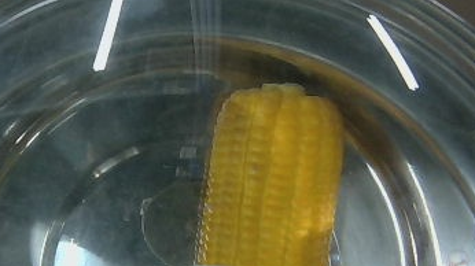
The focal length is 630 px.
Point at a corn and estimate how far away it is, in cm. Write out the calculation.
Position in the image: (277, 144)
Endpoints: (206, 184), (335, 201)
Span in the image = √((335 - 206)² + (201 - 184)²) = 130 px
Actual span ≈ 4.9 cm
Depth = focal length × actual span / span in the image = 630 × 4.9 / 130 = 23.7 cm
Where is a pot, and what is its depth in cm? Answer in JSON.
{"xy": [21, 174], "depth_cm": 24.6}
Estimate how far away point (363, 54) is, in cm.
20.5
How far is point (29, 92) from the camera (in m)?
0.215
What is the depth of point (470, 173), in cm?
20.4
